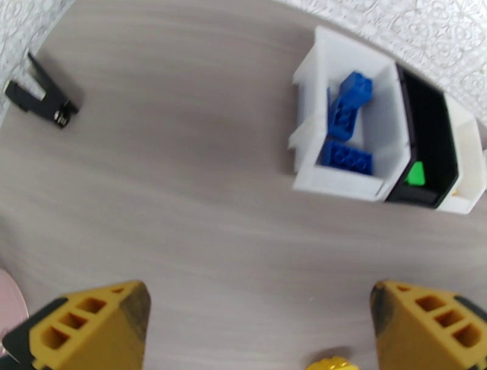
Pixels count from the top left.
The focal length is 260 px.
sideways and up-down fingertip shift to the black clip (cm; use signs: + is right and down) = (-22.7, -5.8)
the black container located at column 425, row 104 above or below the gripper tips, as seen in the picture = above
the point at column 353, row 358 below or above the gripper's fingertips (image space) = below
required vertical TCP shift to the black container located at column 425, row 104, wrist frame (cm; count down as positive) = -3.7
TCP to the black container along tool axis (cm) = 28.6
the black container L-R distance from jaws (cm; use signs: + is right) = +27.5
